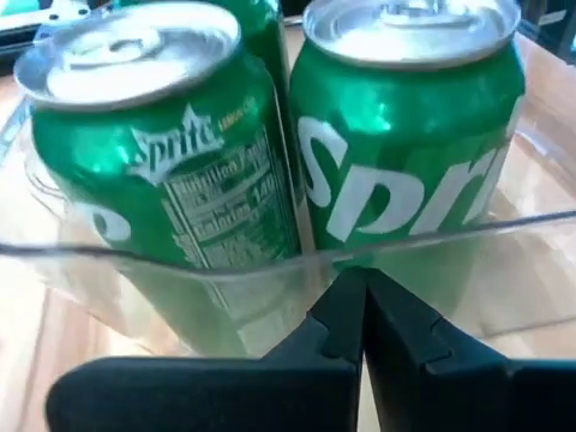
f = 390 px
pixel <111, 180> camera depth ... 4 in
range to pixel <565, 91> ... 11 in
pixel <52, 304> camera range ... 8 in
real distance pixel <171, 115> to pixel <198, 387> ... 3 in
